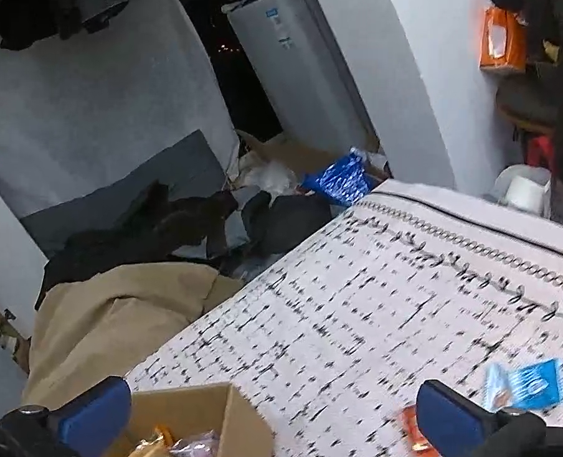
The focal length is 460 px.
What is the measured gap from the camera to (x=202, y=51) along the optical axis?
191.9 cm

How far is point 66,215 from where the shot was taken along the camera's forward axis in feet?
5.879

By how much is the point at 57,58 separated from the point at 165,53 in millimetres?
459

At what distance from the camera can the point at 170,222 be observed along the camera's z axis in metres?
1.584

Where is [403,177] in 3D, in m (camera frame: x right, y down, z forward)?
(0.305, -0.130, 1.133)

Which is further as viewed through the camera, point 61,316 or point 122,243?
point 122,243

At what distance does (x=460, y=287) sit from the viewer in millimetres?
441

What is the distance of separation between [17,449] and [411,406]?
34.0cm

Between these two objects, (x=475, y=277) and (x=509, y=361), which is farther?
(x=475, y=277)

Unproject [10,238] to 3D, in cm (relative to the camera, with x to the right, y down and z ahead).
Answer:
(-108.0, 1.9, 163.7)

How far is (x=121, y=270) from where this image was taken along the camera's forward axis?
998 mm

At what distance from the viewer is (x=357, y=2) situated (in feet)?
2.809

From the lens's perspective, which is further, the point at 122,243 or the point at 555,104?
the point at 122,243

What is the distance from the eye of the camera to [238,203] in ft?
5.307

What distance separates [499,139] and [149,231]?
3.819ft

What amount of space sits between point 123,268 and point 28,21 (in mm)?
836

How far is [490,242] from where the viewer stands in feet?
1.507

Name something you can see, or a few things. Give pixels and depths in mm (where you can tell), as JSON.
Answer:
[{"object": "white appliance", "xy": [295, 46], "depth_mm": 1346}, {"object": "blue packet", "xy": [530, 383], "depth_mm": 302}, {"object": "small orange packet", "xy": [413, 433]}, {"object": "orange carton", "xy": [501, 37], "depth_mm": 838}, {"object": "open cardboard box", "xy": [243, 439], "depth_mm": 334}]
